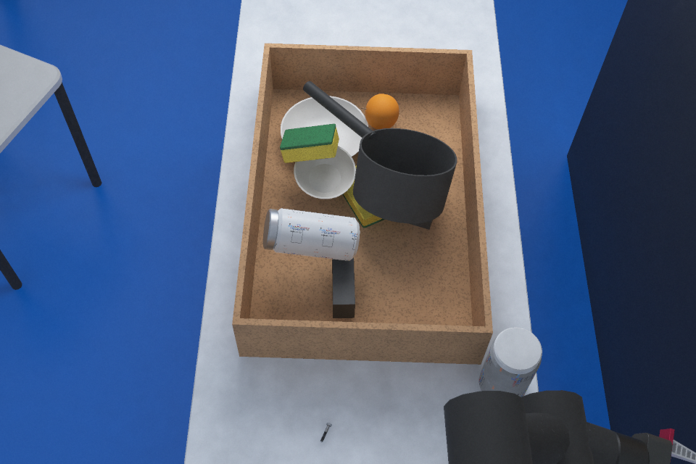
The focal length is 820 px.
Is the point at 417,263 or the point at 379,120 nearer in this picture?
the point at 417,263

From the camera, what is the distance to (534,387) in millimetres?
1343

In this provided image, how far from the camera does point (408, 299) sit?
142.3 cm

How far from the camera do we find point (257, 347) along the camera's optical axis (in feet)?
4.37

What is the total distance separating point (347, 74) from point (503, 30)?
1338 mm

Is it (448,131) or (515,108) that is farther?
(515,108)

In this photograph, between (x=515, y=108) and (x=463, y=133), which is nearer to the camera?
(x=463, y=133)

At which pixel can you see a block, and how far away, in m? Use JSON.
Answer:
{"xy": [343, 288], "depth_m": 1.374}

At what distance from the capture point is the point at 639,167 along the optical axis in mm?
1898

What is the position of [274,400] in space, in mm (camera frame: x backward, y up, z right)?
(-1323, -271, -118)

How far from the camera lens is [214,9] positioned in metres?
2.83

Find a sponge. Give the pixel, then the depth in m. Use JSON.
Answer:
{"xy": [309, 143], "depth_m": 1.448}

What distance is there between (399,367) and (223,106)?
147.0 centimetres

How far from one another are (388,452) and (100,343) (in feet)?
3.70

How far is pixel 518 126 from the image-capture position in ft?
8.46

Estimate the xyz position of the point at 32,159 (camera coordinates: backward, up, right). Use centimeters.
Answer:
(-247.5, 21.9, -94.7)

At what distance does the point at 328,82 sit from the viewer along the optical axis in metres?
1.66

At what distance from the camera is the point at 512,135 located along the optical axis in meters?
2.56

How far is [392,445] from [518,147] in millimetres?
1452
